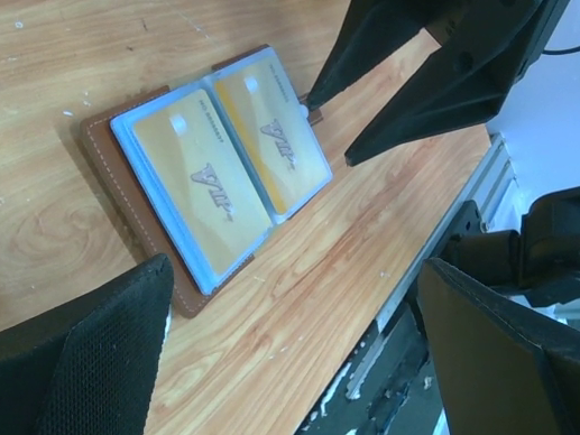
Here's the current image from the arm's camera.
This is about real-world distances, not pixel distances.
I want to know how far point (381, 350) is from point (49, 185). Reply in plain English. Around 26.6 cm.
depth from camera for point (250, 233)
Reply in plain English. Its depth is about 26.7 cm.
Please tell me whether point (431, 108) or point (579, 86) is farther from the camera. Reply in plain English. Point (579, 86) sits farther back.
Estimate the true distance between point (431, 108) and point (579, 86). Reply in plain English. roughly 53.0 cm
